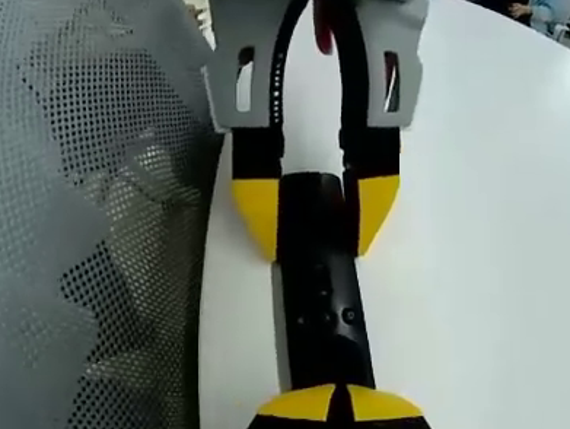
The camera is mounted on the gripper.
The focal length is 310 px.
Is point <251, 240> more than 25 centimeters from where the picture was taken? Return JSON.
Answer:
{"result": false}
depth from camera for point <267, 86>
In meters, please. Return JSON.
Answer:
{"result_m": 0.118}
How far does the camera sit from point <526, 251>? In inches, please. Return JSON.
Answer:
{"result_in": 6.5}
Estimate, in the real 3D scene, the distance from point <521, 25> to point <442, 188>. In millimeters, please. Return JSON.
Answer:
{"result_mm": 755}
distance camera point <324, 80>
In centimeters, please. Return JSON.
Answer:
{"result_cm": 25.4}
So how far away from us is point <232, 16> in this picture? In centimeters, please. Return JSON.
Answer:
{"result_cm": 10.4}
